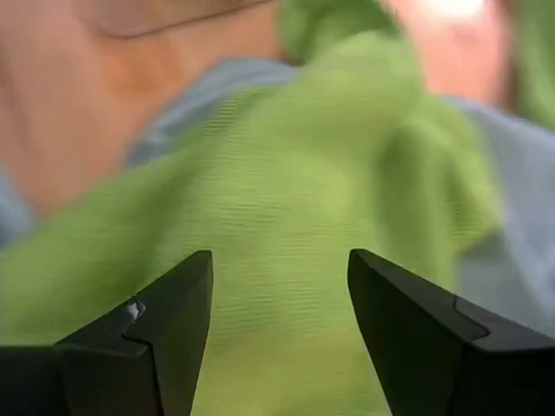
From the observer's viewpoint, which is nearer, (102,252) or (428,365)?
(428,365)

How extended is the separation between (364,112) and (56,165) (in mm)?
152

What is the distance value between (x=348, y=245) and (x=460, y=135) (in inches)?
3.51

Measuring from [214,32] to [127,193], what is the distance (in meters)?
0.130

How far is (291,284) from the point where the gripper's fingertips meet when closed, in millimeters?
15

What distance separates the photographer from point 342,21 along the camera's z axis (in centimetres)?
20.6

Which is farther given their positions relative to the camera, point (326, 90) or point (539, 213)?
point (539, 213)

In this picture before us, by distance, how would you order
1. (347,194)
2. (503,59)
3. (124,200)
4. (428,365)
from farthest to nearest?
(503,59) → (347,194) → (124,200) → (428,365)

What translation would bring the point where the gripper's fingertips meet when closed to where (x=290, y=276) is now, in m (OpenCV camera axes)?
(0.000, 0.004, 0.014)

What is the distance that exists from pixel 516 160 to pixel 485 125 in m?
0.024

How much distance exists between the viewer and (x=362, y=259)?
100 mm

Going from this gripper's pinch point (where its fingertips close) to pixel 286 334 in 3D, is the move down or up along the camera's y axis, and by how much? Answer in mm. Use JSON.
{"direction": "down", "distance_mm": 22}

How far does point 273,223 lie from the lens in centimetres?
12.5

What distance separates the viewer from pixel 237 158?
0.416ft

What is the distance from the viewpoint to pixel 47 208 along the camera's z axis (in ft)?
0.586

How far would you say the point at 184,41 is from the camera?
0.698 feet

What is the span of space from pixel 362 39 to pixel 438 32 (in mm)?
85

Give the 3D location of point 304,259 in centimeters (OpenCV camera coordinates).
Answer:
(0.9, 1.8, 13.0)

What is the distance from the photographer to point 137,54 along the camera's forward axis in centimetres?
20.6

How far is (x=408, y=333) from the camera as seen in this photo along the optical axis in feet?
0.255

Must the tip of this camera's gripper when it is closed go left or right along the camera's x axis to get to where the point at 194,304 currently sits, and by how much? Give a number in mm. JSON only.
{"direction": "left", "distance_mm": 22}

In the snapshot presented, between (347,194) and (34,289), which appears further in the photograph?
(347,194)

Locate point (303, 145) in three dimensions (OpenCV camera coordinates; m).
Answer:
(0.009, -0.023, 0.139)

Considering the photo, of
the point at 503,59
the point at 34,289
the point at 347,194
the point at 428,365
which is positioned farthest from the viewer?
the point at 503,59

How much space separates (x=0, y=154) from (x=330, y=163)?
16.4cm

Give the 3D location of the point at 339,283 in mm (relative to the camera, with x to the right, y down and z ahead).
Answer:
(22, 28, 139)

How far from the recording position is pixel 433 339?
0.070 metres
